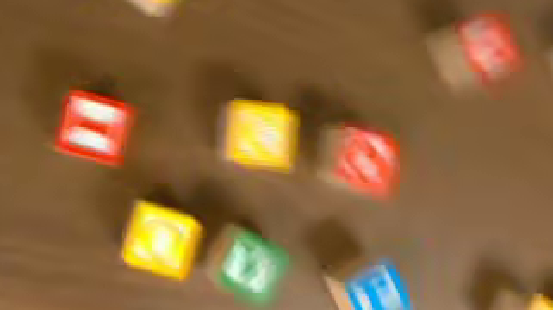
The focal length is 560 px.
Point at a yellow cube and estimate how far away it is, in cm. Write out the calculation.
Pixel: (162, 229)
Edge pixels: (128, 231), (196, 251)
Size in pixels = sqrt((196 - 128)**2 + (251 - 231)**2) = 71 px
True size ~ 3.5 cm
Distance from the camera = focal length * true size / size in pixels = 560 * 3.5 / 71 = 27.6 cm
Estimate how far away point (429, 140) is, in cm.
34.5
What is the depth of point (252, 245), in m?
0.289
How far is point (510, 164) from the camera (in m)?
0.359
